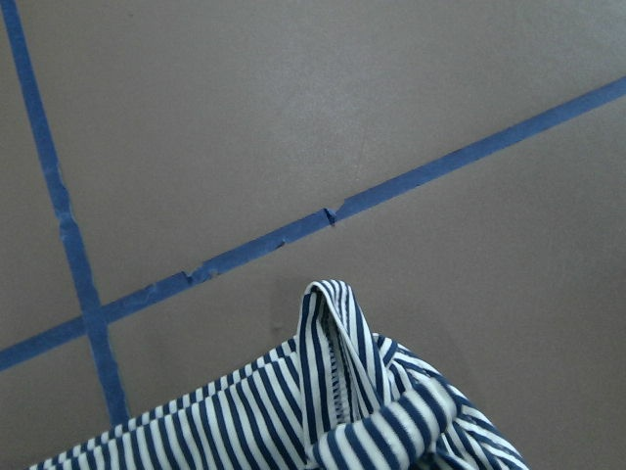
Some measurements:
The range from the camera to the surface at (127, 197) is 245 millimeters.
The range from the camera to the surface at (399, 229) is 231 millimeters.
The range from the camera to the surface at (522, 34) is 275 millimeters.
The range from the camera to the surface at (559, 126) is 249 millimeters.
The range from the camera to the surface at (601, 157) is 241 millimeters.
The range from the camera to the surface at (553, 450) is 191 millimeters.
